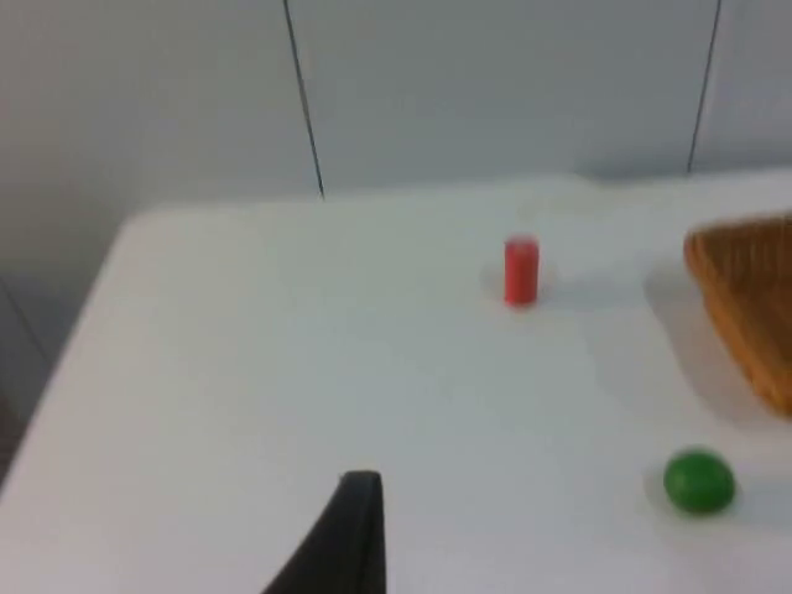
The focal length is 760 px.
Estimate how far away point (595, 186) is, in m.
0.820
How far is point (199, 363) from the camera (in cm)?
64.3
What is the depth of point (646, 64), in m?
0.765
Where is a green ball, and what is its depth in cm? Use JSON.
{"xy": [699, 480], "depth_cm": 47.0}
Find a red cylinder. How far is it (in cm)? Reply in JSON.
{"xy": [520, 271], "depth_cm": 64.3}
